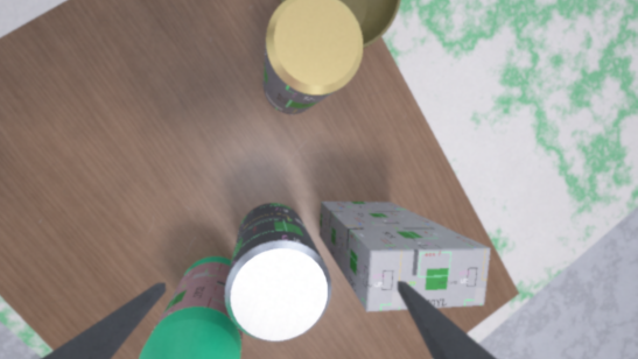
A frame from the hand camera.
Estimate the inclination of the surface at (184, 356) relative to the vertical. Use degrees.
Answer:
31
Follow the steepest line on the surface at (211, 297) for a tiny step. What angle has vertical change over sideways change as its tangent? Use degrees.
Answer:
90
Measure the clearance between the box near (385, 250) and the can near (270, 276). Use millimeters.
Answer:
15
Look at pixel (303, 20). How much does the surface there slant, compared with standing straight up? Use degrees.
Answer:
90
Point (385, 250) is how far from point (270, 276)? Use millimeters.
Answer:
70
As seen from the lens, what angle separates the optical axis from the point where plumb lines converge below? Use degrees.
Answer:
13
